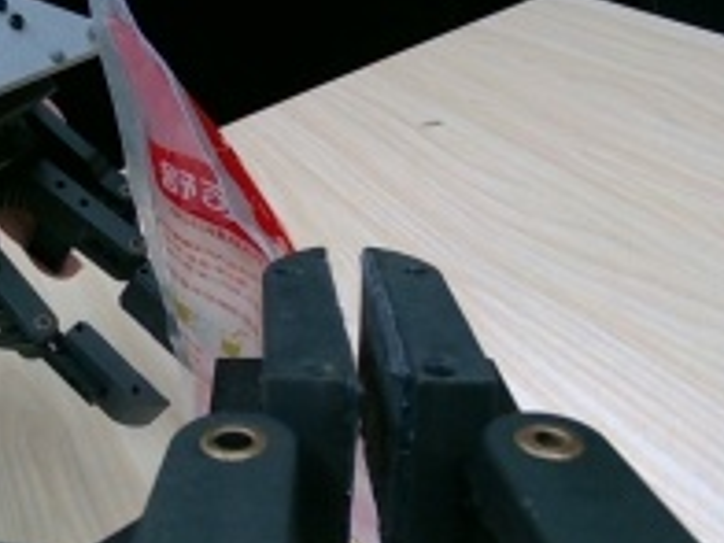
Query: Check whether the distance from the camera to the spot at (459, 79) is below 400 mm. (yes/no)
Result: no
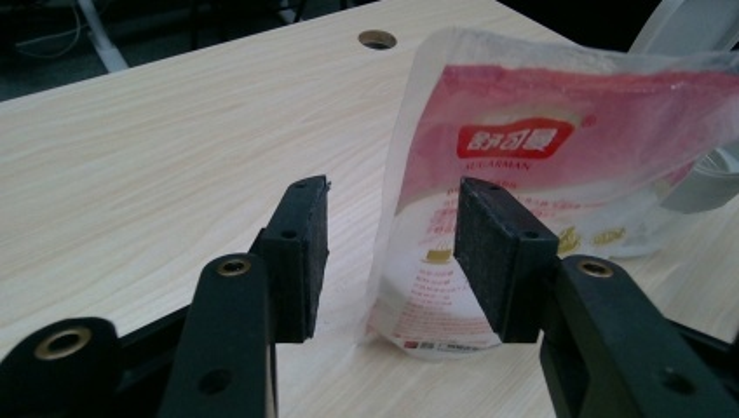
Query: Check whether the distance from the camera to the spot at (119, 230) is below 400 mm. (yes/no)
Result: yes
